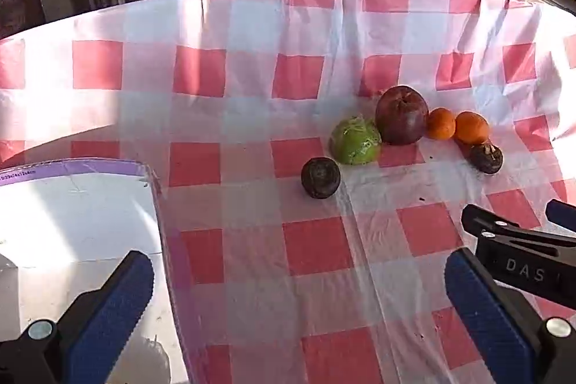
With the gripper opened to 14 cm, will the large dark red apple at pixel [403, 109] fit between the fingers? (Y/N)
Y
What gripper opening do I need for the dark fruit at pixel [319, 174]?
4 cm
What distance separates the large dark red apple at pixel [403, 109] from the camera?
38 cm
